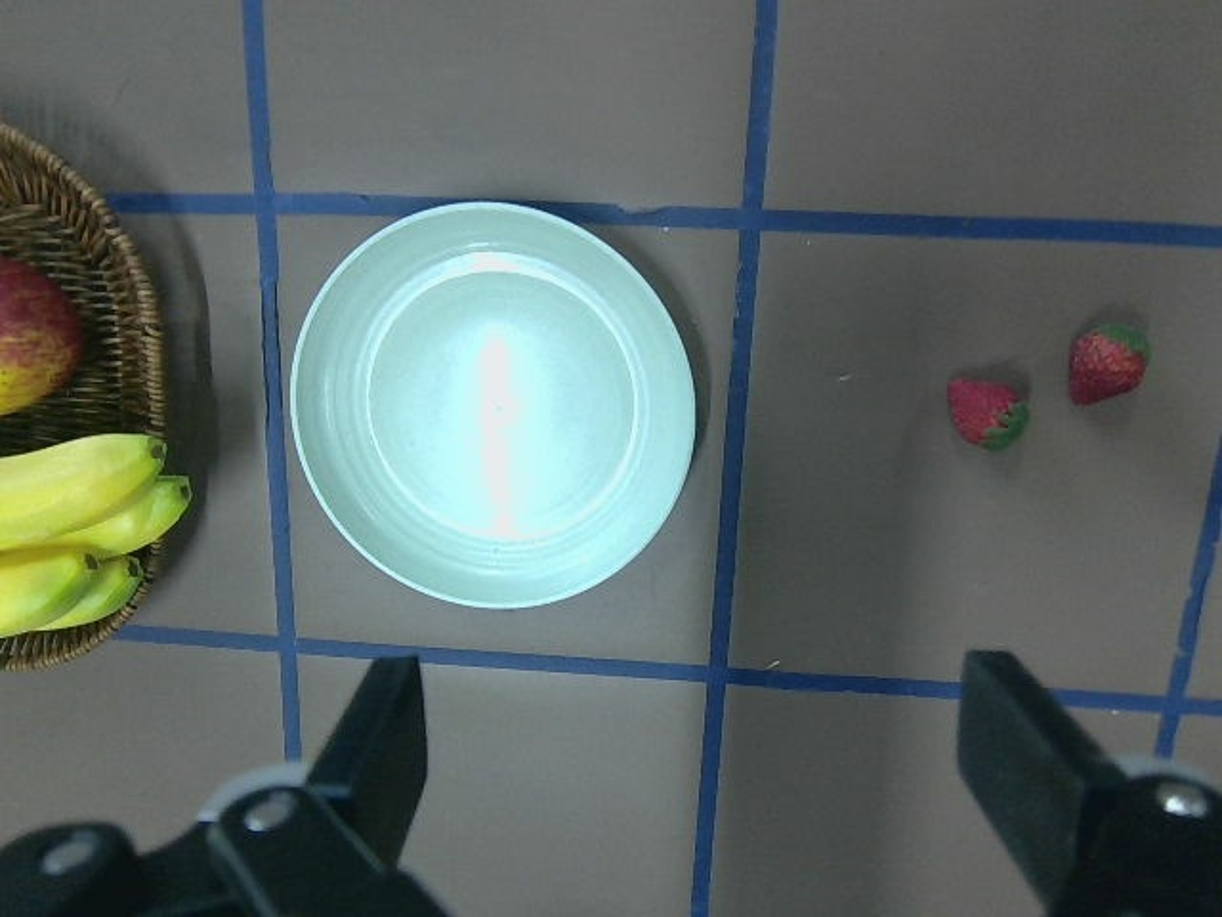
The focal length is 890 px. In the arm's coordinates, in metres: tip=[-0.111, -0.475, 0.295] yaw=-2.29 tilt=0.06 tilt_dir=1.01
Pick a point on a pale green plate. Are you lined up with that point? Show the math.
Pale green plate: pixel (489, 390)
Going straight down, the gripper lands at: (695, 413)
Error right in the picture: about -0.102 m
Error up in the picture: about 0.010 m
Picture right, in the arm's axes = (cos(yaw), sin(yaw)) = (cos(-2.29), sin(-2.29)) = (-0.659, -0.752)
Picture up, in the arm's axes = (-sin(yaw), cos(yaw)) = (0.752, -0.659)
Move = error right * picture right + error up * picture up = -0.102 * (-0.659, -0.752) + 0.010 * (0.752, -0.659) = (0.075, 0.070) m
Goal = tip + move = (-0.111, -0.475) + (0.075, 0.070) = (-0.036, -0.405) m
Length of the move = sqrt(0.075^2 + 0.070^2) = 0.103 m
Lined up (within 0.02 m)? 0.103 >= 0.02, so no
